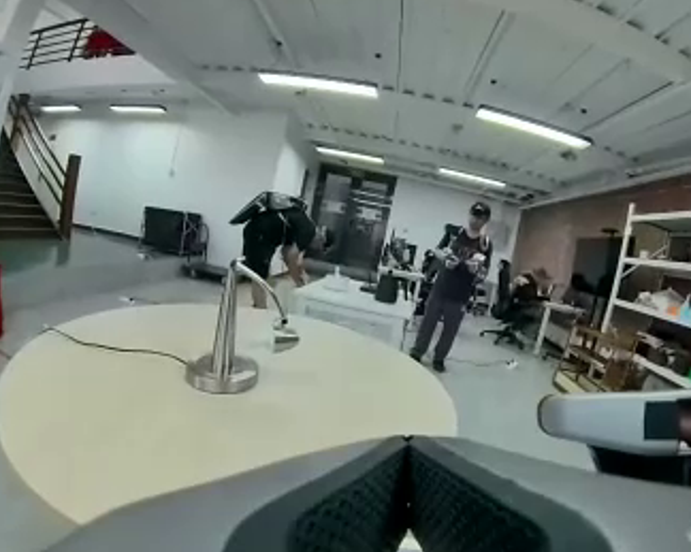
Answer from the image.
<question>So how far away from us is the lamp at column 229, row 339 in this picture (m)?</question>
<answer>0.658 metres</answer>
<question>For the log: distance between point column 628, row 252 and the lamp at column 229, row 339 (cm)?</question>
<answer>377.7 centimetres</answer>
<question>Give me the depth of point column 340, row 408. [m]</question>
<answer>0.643 metres</answer>
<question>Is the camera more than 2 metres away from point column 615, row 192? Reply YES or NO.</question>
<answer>YES</answer>
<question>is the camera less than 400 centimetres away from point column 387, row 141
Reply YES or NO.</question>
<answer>NO</answer>
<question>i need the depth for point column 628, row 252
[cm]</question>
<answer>260.2 centimetres</answer>
